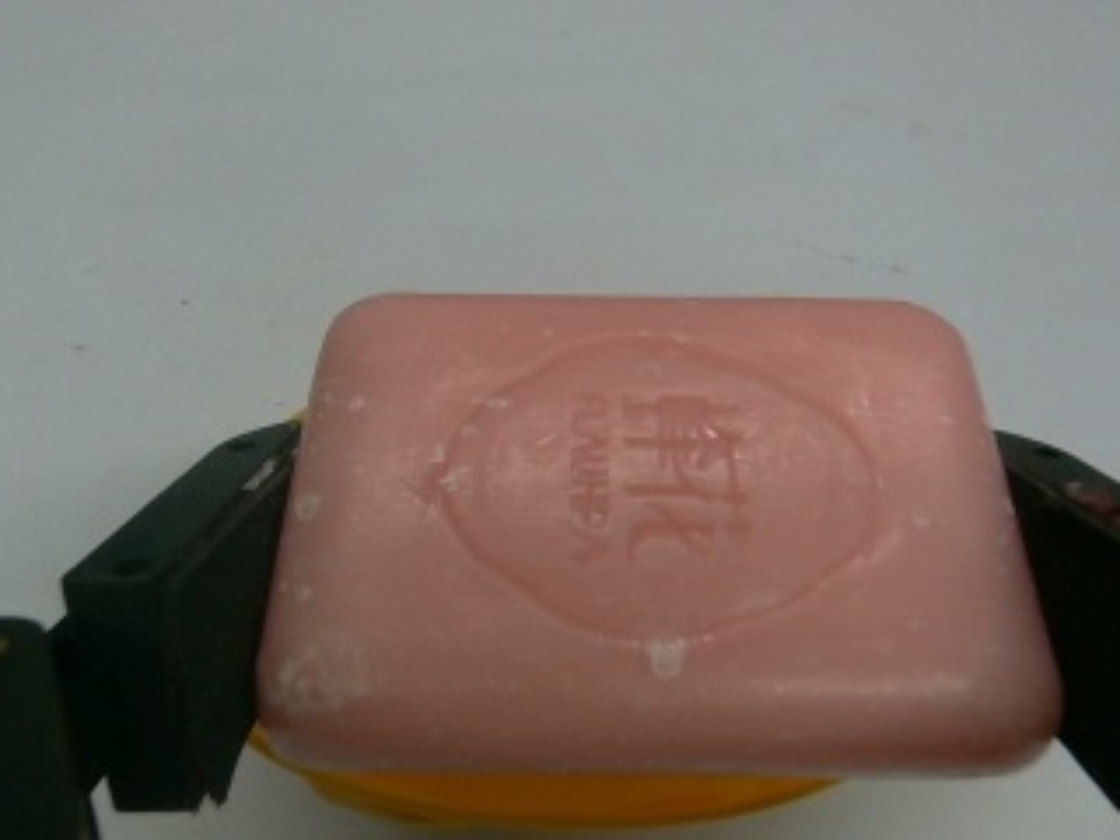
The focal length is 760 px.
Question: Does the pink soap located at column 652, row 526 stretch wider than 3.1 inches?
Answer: No.

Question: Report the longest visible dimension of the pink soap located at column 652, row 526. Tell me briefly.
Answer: Somewhere around 2.6 inches.

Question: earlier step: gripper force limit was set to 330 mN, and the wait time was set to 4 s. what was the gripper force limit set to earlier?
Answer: the gripper force limit was set to 330 mN.

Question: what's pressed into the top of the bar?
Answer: it has some raised or stamped characters inside a rounded outline.

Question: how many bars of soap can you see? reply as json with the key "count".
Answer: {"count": 1}

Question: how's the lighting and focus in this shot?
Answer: dim and a bit soft

